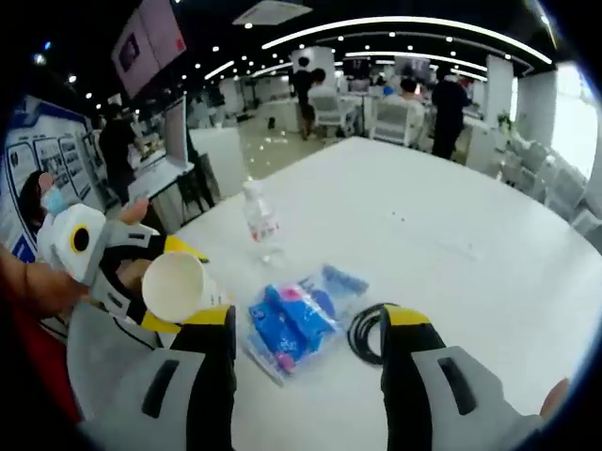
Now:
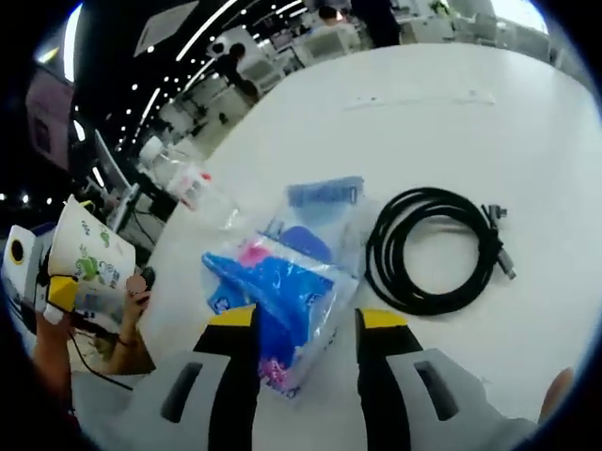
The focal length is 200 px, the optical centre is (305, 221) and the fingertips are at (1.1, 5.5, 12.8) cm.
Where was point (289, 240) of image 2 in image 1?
[316, 296]
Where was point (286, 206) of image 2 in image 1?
[319, 274]
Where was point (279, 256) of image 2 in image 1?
[307, 303]
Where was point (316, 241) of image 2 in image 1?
[330, 305]
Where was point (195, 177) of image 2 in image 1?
[273, 225]
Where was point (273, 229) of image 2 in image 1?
[306, 284]
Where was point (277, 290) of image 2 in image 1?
[307, 323]
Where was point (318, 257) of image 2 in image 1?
[329, 314]
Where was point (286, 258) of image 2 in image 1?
[312, 306]
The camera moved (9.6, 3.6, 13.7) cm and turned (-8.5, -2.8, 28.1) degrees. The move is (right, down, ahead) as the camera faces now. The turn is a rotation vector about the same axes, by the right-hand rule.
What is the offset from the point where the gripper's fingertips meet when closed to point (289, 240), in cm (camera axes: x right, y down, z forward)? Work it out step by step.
Match in image 1: (316, 296)
Lens distortion: small
Without the rotation = (316, 296) rotated by (8.5, 2.8, -28.1) degrees = (351, 250)
Disparity in x = 351 - 289 = 62 px
Pixels from centre = 351 - 305 = 46 px
Depth = (focal length * move right - pixels from centre * move ahead) / disparity = (200 * 9.6 - 46 * 13.7) / 62 = (1920 - 630.2) / 62 = 1289.8 / 62 = 20.8 cm
Right of the camera = (x - centre x) * depth / focal length = (289 - 305) * 20.8 / 200 = -1.7 cm
Down from the camera = (y - centre y) * depth / focal length = (240 - 221) * 20.8 / 200 = 2.0 cm
From the fingertips = (right, down, depth) - fingertips = (-1.7, 2.0, 20.8) - (1.1, 5.5, 12.8) = (-2.8, -3.5, 8.0) cm
Is that point where the fingertips would close? no
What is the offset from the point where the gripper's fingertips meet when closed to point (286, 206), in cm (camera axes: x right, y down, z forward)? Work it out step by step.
Match in image 1: (319, 274)
Lens distortion: small
Without the rotation = (319, 274) rotated by (8.5, 2.8, -28.1) degrees = (344, 230)
Disparity in x = 344 - 286 = 58 px
Pixels from centre = 344 - 305 = 39 px
Depth = (focal length * move right - pixels from centre * move ahead) / disparity = (200 * 9.6 - 39 * 13.7) / 58 = (1920 - 534.3) / 58 = 1385.7 / 58 = 23.9 cm
Right of the camera = (x - centre x) * depth / focal length = (286 - 305) * 23.9 / 200 = -2.3 cm
Down from the camera = (y - centre y) * depth / focal length = (206 - 221) * 23.9 / 200 = -1.8 cm
From the fingertips = (right, down, depth) - fingertips = (-2.3, -1.8, 23.9) - (1.1, 5.5, 12.8) = (-3.4, -7.3, 11.1) cm
Is that point where the fingertips would close? no
